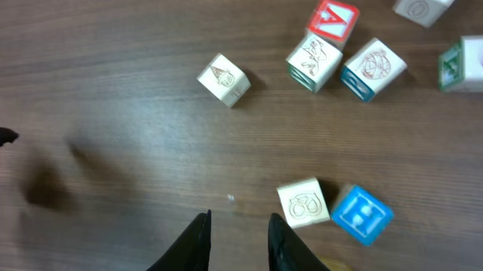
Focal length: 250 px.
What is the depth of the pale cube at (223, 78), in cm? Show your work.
True size: about 3.8 cm
Edge pixels: (208, 65), (241, 95)
Apparent size = sqrt((241 - 208)^2 + (95 - 65)^2) = 45 px
Distance = focal length * true size / apparent size = 250 * 3.8 / 45 = 21.1 cm
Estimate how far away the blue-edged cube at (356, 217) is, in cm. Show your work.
True size: about 2.9 cm
Edge pixels: (347, 230), (373, 197)
Apparent size = sqrt((373 - 347)^2 + (230 - 197)^2) = 42 px
Distance = focal length * true size / apparent size = 250 * 2.9 / 42 = 17.3 cm
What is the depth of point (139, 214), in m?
0.237
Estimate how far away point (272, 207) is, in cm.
21.0
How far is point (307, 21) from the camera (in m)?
0.224
